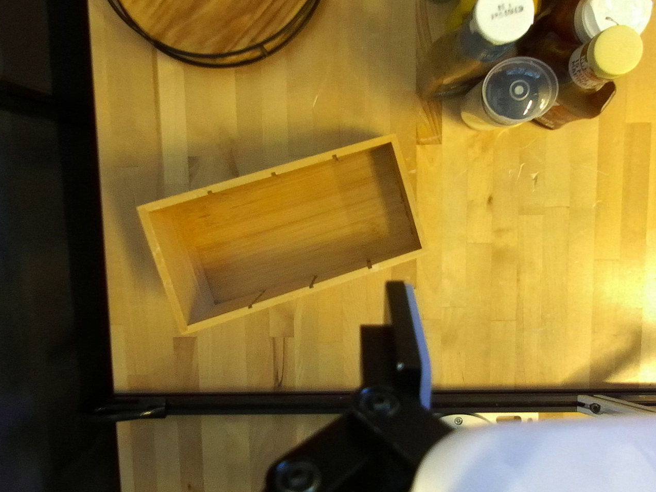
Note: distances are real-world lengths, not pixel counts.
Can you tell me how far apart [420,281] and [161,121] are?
1.116 feet

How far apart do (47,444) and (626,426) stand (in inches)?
32.01

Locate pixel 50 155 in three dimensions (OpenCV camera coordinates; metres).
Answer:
(-0.393, -0.128, 0.778)

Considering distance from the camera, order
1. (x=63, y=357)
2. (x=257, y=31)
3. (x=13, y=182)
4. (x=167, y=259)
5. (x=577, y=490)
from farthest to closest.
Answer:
(x=63, y=357) > (x=13, y=182) > (x=257, y=31) > (x=167, y=259) > (x=577, y=490)

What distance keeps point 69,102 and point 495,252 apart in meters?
0.67

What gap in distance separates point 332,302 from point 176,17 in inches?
13.62

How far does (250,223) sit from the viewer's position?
1.983 ft

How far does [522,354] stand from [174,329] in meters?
0.40

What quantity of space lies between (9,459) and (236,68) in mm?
542

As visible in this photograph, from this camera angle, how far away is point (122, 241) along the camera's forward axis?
2.043 ft

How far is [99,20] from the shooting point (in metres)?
0.60

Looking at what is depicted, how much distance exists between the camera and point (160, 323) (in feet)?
2.07

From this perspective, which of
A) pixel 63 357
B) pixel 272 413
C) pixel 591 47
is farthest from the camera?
pixel 63 357

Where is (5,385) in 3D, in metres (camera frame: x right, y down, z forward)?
(-0.393, 0.171, 0.663)

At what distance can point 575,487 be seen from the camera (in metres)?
0.07

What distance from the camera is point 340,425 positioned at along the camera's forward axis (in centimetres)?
10.6

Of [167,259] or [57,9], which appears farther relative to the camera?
[57,9]

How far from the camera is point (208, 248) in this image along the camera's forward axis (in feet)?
2.00

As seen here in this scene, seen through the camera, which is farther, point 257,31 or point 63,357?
point 63,357

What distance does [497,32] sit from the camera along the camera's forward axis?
0.38 m

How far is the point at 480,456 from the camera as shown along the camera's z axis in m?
0.07

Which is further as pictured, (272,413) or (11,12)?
(11,12)

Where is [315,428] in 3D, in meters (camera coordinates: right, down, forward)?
(-0.014, 0.217, 0.633)
